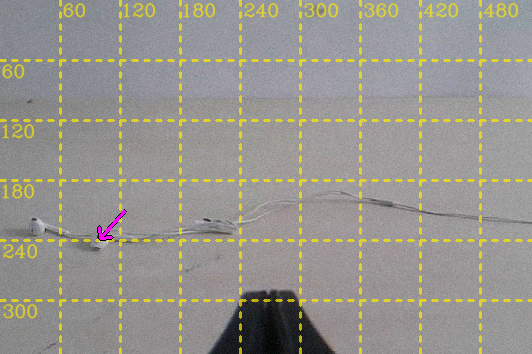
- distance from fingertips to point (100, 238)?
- 31.0 centimetres
